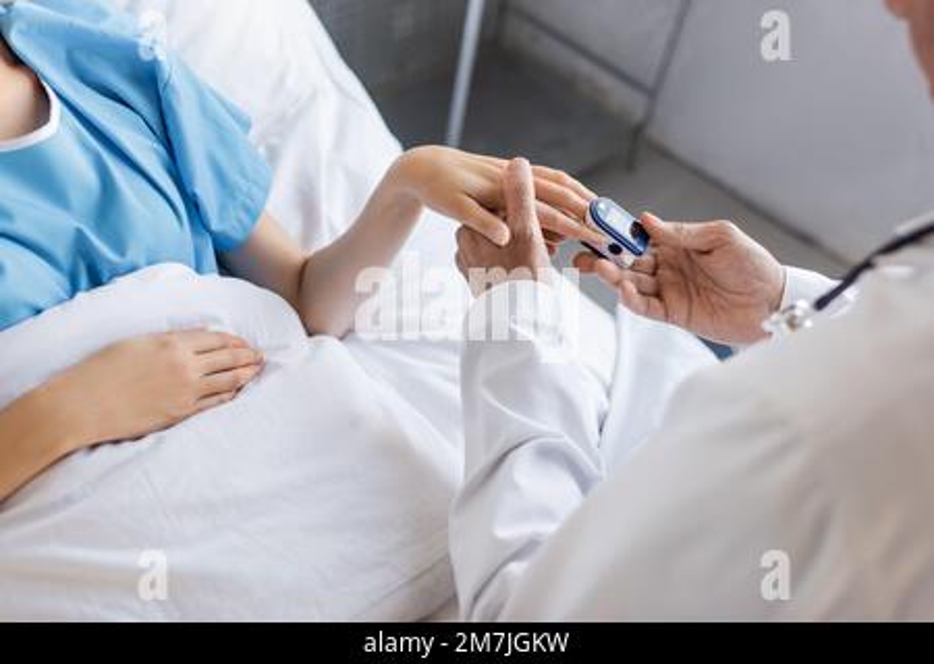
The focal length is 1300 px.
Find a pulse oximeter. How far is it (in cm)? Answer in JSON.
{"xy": [617, 233], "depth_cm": 97.9}
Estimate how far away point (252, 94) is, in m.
1.195
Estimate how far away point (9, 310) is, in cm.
87.7
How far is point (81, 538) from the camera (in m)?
0.845
